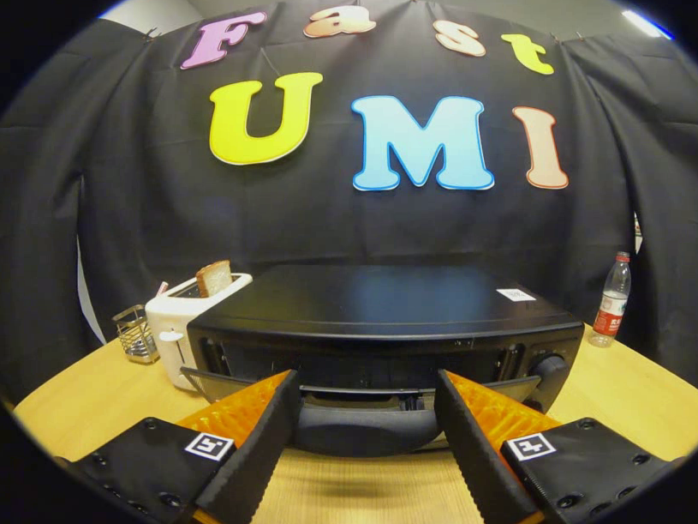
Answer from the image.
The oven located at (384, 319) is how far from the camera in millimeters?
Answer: It's 208 millimetres away.
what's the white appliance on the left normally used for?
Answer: It's used for toasting slices of bread.
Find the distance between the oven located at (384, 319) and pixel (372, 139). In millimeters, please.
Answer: I get 580 millimetres.
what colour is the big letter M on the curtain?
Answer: light blue
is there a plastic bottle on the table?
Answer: yes, on the right
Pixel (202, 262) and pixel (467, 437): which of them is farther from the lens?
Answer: I'd go with pixel (202, 262).
